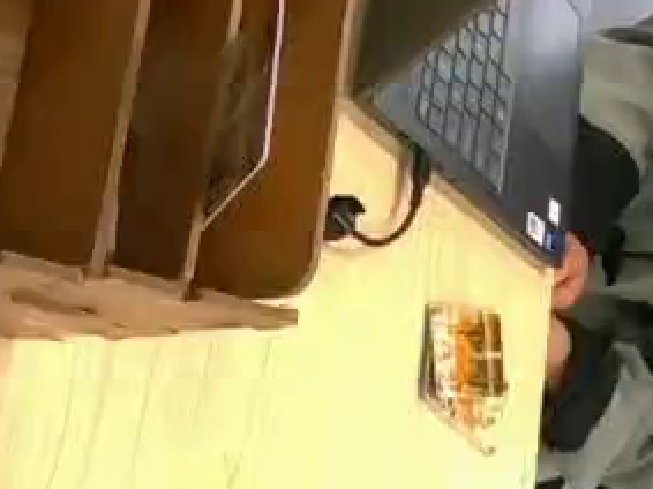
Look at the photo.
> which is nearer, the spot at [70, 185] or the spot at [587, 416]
the spot at [70, 185]
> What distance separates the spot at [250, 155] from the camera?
244 mm
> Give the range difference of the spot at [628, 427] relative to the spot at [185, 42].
552 mm
